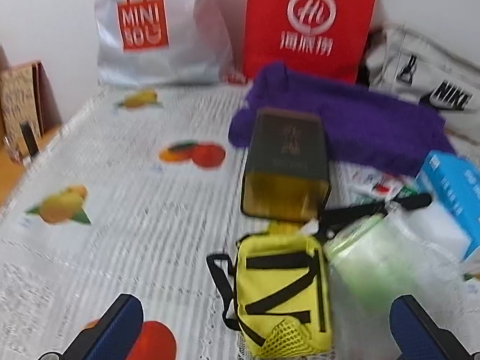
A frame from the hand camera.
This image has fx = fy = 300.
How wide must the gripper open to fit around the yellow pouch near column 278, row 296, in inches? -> 3.2
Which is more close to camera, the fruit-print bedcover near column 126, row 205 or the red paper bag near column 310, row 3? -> fruit-print bedcover
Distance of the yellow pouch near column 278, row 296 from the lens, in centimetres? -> 22.7
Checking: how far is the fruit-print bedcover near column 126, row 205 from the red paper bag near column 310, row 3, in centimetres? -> 44.3
